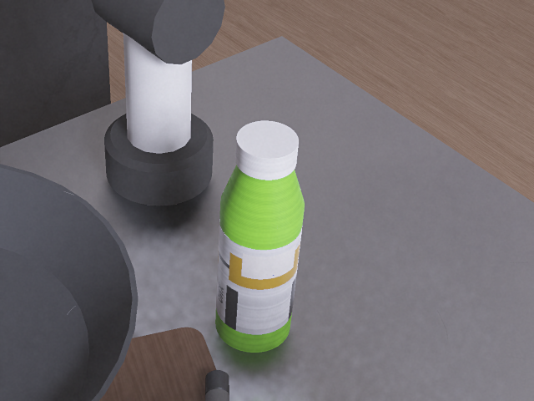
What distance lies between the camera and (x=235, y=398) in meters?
0.505

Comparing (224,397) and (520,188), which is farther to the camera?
(520,188)

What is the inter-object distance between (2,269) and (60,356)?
77mm

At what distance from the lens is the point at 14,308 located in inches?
21.06

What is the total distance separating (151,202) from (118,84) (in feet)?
4.834

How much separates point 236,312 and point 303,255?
92mm

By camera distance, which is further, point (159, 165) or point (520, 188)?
point (520, 188)

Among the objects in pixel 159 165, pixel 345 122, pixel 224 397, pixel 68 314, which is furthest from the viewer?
pixel 345 122

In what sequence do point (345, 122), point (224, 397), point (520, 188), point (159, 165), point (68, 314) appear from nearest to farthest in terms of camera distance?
point (224, 397), point (68, 314), point (159, 165), point (345, 122), point (520, 188)

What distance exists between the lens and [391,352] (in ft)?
1.758

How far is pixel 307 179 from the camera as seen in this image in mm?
647

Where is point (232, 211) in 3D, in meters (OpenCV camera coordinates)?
(-0.017, 0.006, 0.473)

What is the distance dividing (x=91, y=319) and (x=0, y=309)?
0.174 feet

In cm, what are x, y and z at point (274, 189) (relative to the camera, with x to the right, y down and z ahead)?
(0.4, -0.5, 46.2)

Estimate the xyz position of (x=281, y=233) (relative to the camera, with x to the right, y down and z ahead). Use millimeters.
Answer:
(7, 16, 474)

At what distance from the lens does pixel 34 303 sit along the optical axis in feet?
1.767

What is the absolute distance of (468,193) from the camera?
64.7 cm

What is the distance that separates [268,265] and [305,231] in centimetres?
12.4

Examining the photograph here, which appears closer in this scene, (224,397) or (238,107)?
(224,397)

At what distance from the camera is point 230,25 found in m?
2.256

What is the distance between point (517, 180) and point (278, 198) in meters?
1.498

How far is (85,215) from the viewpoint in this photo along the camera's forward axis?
0.542 m

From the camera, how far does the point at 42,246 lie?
56.0 cm
